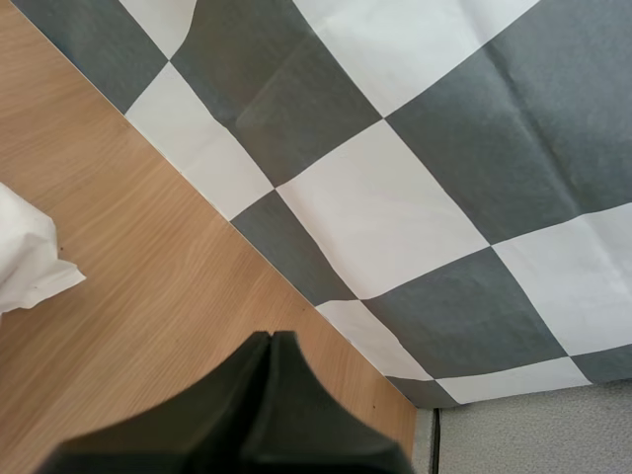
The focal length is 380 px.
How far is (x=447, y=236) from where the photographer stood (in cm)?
35.0

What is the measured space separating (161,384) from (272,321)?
0.14 meters

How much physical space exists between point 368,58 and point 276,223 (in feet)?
0.70

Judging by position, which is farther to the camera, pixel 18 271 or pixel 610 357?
pixel 610 357

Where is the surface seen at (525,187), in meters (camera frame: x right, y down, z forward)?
(0.161, -0.042, 0.295)

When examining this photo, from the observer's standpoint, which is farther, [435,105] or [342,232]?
[342,232]

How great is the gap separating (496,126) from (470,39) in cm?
6.2

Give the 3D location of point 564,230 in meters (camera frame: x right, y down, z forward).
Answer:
(0.202, -0.009, 0.312)

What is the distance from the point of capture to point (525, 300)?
1.211 ft

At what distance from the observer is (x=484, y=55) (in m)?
0.25

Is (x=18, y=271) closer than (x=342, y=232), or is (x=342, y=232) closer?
(x=18, y=271)

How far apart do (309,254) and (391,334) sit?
14.2cm

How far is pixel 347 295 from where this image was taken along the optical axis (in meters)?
0.45

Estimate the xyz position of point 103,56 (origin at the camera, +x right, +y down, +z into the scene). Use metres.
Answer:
(-0.210, -0.180, 0.369)

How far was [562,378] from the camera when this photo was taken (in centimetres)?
41.8

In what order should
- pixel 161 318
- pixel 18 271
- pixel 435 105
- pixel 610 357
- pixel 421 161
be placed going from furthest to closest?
1. pixel 610 357
2. pixel 161 318
3. pixel 421 161
4. pixel 435 105
5. pixel 18 271

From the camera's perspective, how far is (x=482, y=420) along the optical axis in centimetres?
50.5

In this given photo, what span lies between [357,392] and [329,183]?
29.9 centimetres

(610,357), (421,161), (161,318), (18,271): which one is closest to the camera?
(18,271)

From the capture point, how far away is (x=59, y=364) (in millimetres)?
278

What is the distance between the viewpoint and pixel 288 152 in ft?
1.15

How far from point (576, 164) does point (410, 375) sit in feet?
1.11

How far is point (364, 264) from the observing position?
1.325 ft
